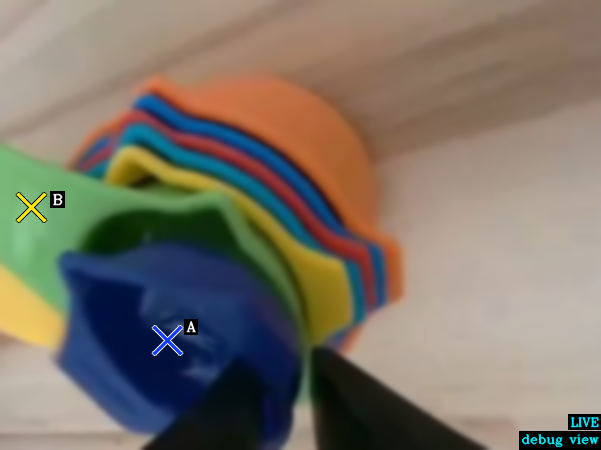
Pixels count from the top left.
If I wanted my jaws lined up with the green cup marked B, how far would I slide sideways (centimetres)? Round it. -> 6 cm to the left
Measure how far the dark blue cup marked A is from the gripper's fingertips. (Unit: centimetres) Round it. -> 3 cm
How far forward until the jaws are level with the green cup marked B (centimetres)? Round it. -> 2 cm
